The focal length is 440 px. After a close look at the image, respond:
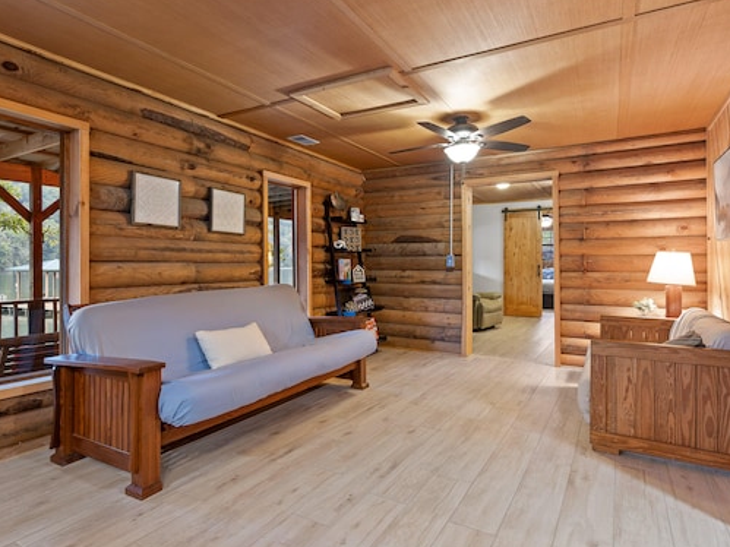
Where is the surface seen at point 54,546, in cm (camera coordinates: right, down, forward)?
(-125, 110, 181)

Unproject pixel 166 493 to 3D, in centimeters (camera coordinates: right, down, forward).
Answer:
(-99, 110, 222)

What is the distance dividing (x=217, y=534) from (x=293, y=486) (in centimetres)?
47

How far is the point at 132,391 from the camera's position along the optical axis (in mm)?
2205

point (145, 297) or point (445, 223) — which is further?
point (445, 223)

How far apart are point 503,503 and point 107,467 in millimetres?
2167

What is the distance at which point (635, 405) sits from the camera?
2562 millimetres

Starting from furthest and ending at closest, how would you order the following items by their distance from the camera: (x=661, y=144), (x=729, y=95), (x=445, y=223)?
1. (x=445, y=223)
2. (x=661, y=144)
3. (x=729, y=95)

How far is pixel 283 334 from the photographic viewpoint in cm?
373

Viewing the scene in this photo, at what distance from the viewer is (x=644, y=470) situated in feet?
7.95

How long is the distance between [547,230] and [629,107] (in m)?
6.72

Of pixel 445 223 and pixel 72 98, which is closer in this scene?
pixel 72 98

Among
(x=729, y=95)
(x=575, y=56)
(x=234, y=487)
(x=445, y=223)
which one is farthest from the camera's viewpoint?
(x=445, y=223)

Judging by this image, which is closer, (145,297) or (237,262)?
(145,297)

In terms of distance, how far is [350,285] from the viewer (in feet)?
18.7

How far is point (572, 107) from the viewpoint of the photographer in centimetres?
360

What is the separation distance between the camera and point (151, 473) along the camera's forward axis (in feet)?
7.23

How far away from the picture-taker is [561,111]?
3708mm

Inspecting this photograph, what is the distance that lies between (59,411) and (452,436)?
7.80 feet

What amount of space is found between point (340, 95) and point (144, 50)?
1351mm

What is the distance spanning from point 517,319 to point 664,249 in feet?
15.2

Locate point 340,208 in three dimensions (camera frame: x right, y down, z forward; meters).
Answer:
(-0.31, -0.83, 5.57)

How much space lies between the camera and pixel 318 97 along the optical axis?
3448mm
